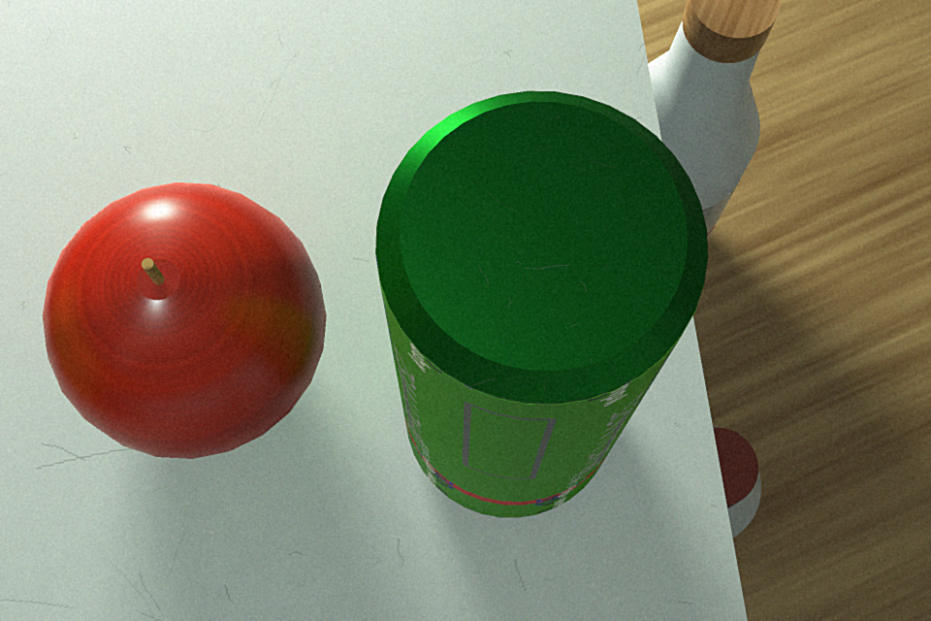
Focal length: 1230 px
Which of the can seen at column 533, row 291 and the spot at column 265, row 216 is the camera farther from?
The spot at column 265, row 216.

Which is nearer to us in this shot, the spot at column 586, row 387 or the spot at column 456, row 455?
The spot at column 586, row 387.

The spot at column 509, row 144 vs the spot at column 332, row 519: is the first one nearer the camera? (Y/N)
Y.

Depth estimate for the spot at column 150, row 509, please. Roughly is fine.
12 inches.

what is distance of the spot at column 864, row 371 to the camera
Roughly is fine.
24 inches.

Find the distance between the can seen at column 533, row 291 and the spot at column 509, row 144. Roughly is fine.
1 inch.

